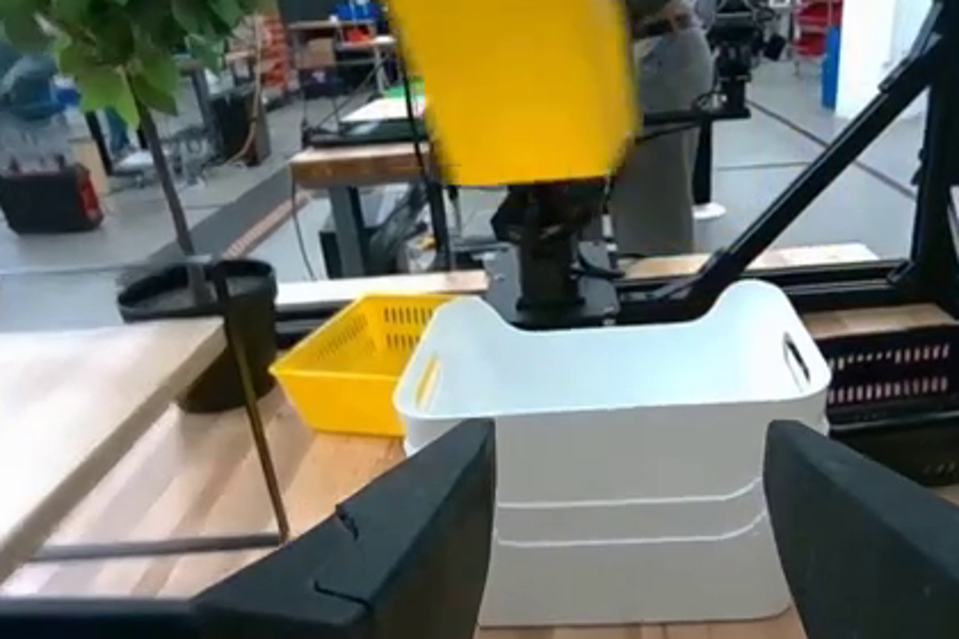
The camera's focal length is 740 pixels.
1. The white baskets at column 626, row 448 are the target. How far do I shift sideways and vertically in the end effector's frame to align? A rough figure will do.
1 centimeter to the right; 10 centimeters down
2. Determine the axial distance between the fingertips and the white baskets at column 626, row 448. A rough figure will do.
approximately 19 centimeters
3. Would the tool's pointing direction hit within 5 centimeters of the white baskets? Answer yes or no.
no
